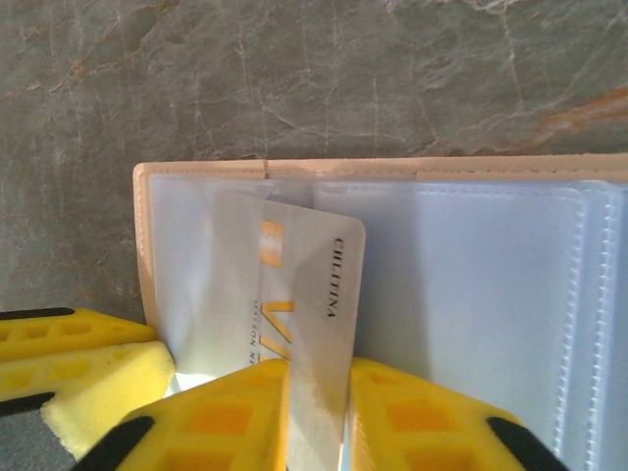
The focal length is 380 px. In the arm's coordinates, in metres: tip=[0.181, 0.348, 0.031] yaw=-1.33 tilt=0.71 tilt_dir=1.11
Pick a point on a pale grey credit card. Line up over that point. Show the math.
Pale grey credit card: pixel (314, 285)
Where the gripper would land: (319, 376)
Error right in the image: about 0.001 m
Error up in the image: about 0.024 m
Image right, in the arm's axes = (cos(yaw), sin(yaw)) = (cos(-1.33), sin(-1.33)) = (0.238, -0.971)
Image up, in the arm's axes = (-sin(yaw), cos(yaw)) = (0.971, 0.238)
Move = error right * image right + error up * image up = 0.001 * (0.238, -0.971) + 0.024 * (0.971, 0.238) = (0.024, 0.005) m
Target = tip + move = (0.181, 0.348) + (0.024, 0.005) = (0.205, 0.353) m
Distance to move = sqrt(0.024^2 + 0.005^2) = 0.025 m
Already lined up (within 0.02 m)? 0.025 >= 0.02, so no
